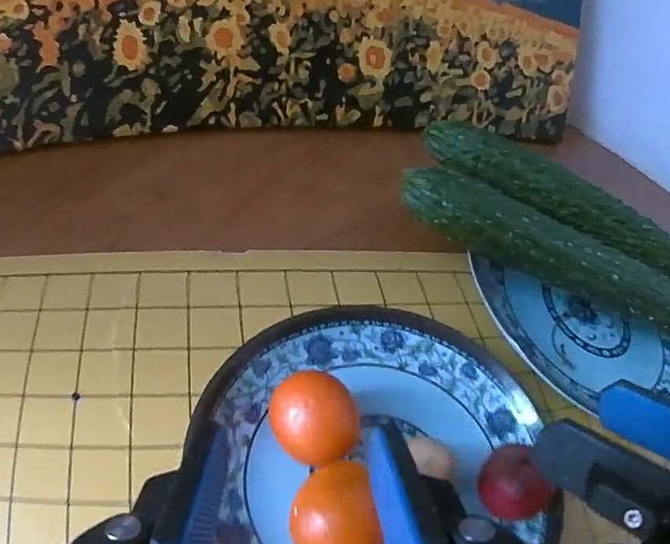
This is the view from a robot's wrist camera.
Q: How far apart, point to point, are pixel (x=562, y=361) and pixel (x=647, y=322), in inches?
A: 2.4 inches
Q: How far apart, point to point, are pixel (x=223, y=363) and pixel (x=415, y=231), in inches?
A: 6.0 inches
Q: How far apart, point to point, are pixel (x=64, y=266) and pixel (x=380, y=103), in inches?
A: 9.9 inches
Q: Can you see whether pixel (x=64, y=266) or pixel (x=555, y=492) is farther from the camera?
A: Pixel (x=64, y=266)
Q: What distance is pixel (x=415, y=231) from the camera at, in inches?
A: 11.2 inches
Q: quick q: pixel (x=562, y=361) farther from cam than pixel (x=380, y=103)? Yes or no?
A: No
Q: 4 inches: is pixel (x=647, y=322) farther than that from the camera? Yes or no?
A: Yes
